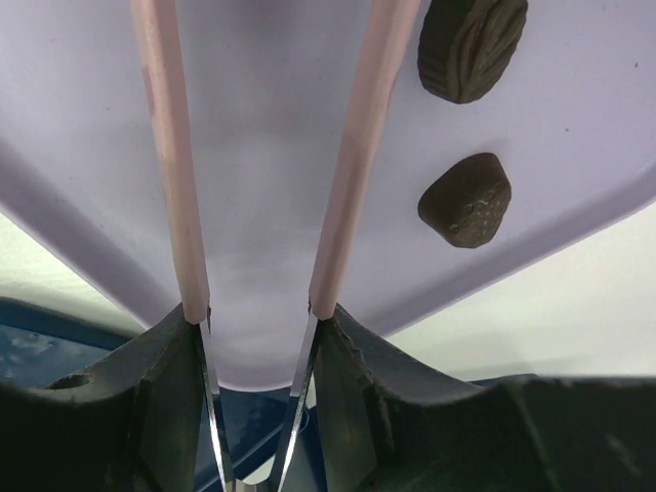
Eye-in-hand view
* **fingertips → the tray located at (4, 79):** 9 centimeters
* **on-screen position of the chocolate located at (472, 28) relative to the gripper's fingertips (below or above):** above
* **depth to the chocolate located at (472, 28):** 11 centimeters
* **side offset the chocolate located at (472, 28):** 5 centimeters right
